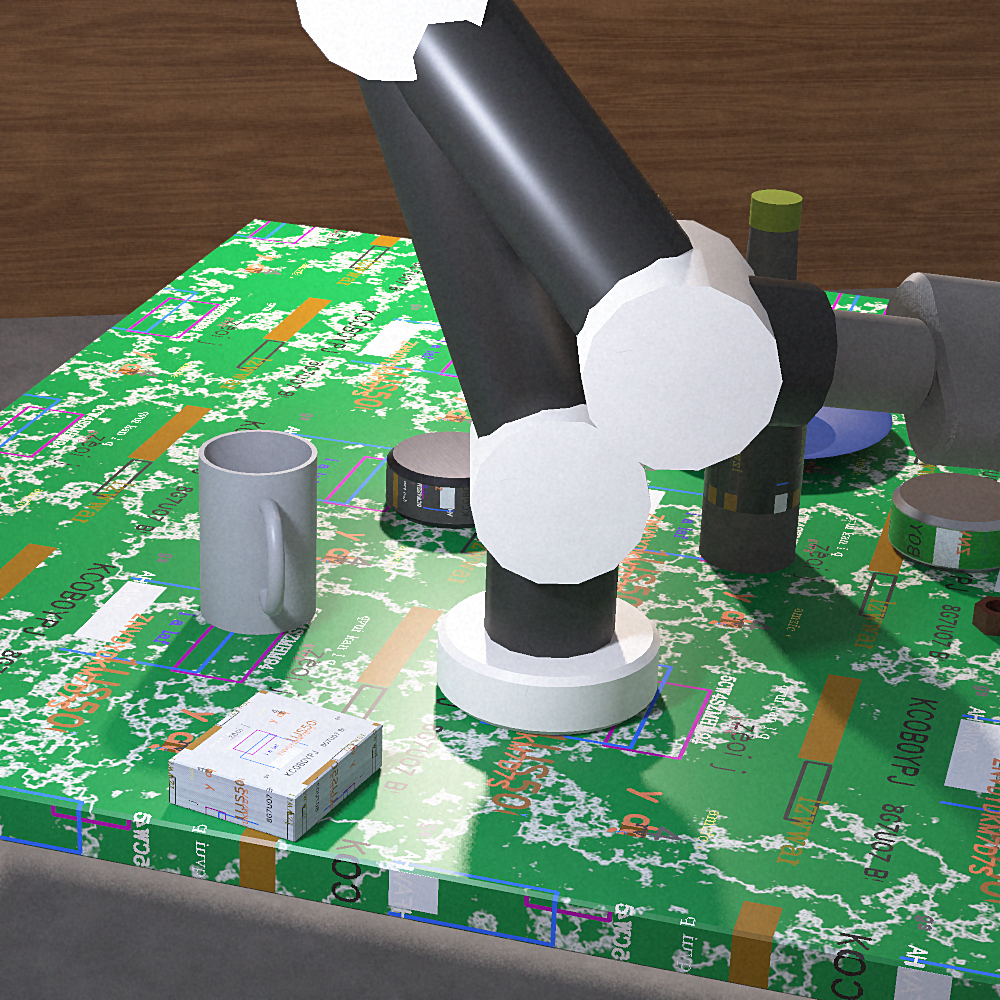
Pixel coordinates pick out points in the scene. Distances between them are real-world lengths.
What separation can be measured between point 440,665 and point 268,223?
2.816ft

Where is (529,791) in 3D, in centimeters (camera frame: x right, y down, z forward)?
(1.5, 15.0, 128.4)

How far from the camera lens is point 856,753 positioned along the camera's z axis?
1.333m

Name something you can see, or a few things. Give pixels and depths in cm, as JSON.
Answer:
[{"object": "mug", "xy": [258, 531], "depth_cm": 140.9}]

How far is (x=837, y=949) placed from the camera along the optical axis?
1.163 meters

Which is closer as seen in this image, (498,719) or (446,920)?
(446,920)

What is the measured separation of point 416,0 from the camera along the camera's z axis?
1.187 metres

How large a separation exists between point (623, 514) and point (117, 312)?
9.840ft

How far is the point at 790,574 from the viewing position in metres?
1.536

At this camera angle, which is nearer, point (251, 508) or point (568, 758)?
point (568, 758)

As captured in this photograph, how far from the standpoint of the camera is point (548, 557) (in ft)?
4.281

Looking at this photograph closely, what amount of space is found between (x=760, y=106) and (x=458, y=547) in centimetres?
285.7

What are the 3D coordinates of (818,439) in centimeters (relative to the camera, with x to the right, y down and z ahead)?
(22.0, -4.2, 172.9)

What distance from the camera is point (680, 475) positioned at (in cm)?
167.2

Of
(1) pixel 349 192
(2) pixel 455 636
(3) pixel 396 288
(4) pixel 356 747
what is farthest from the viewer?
(1) pixel 349 192

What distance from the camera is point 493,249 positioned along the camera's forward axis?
1.253 metres

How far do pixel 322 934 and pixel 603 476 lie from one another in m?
1.342

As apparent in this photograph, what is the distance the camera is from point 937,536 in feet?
5.044
